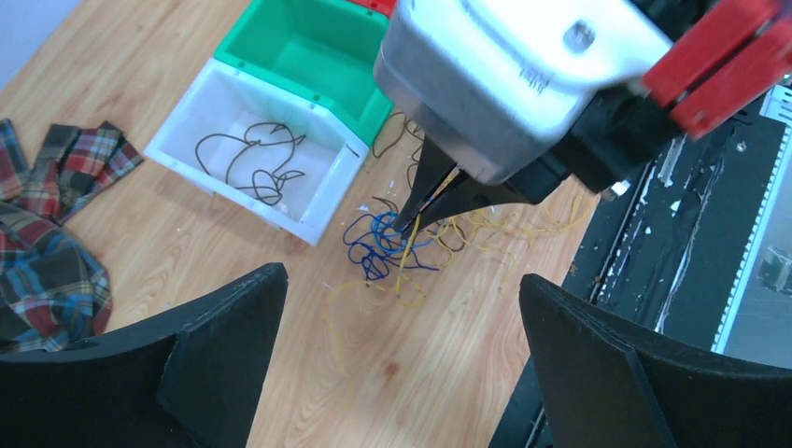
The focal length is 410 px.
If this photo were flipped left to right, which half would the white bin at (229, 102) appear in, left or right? right
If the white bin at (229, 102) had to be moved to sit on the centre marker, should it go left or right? right
